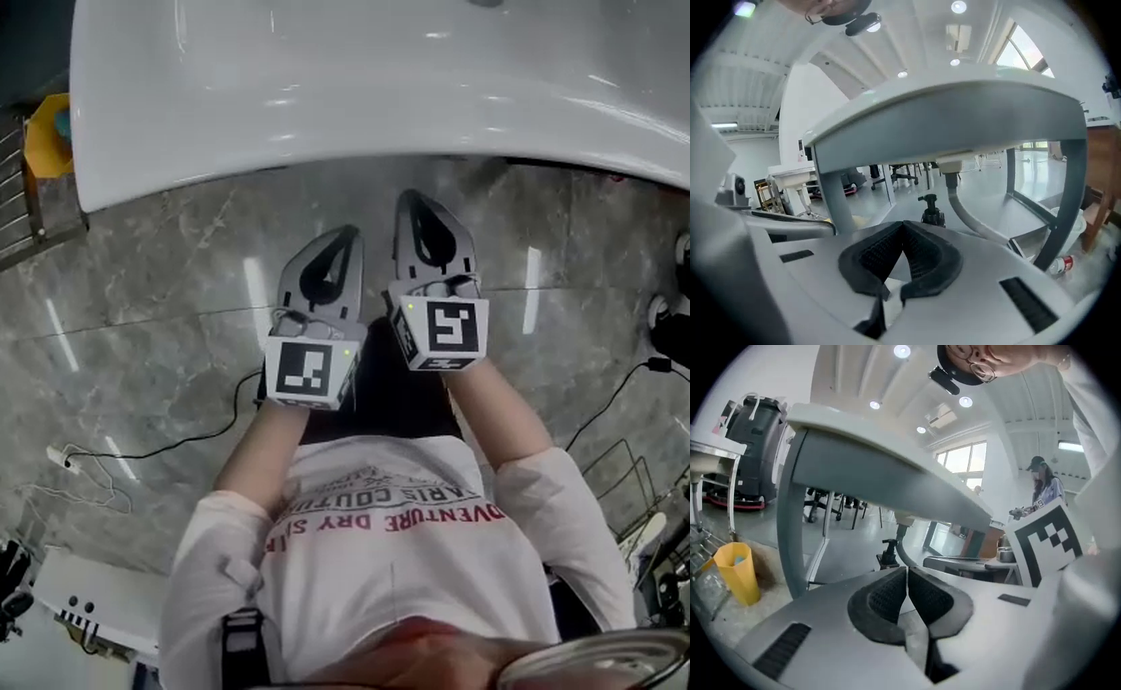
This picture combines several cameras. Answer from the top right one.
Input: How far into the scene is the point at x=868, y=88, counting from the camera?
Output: 554.0 centimeters.
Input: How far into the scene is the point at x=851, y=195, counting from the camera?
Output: 128.3 centimeters.
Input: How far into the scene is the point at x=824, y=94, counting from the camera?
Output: 202.8 centimeters.
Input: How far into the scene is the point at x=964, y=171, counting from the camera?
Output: 149.1 centimeters.
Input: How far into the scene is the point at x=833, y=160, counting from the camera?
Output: 18.1 centimeters.
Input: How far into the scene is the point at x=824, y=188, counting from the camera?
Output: 21.4 centimeters.
